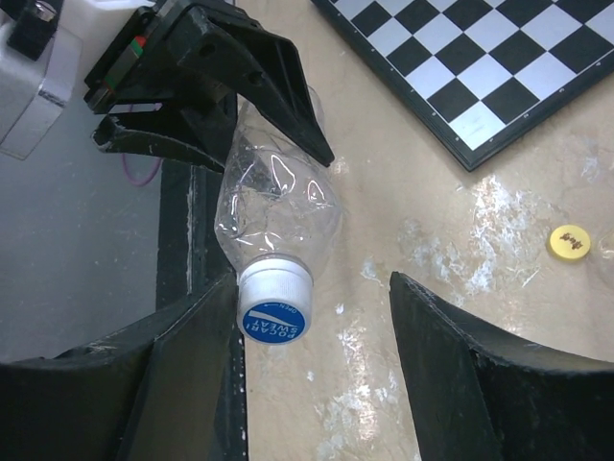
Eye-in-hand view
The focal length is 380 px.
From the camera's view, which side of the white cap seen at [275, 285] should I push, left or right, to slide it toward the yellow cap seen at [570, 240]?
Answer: Left.
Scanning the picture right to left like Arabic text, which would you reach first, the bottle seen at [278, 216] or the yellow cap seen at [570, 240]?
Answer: The yellow cap.
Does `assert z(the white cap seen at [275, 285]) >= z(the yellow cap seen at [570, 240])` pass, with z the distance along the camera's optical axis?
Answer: No.
